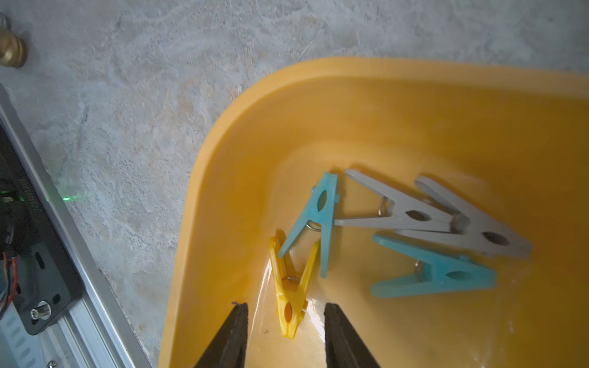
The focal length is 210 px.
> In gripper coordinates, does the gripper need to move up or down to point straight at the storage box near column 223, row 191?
up
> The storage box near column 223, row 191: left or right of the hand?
left
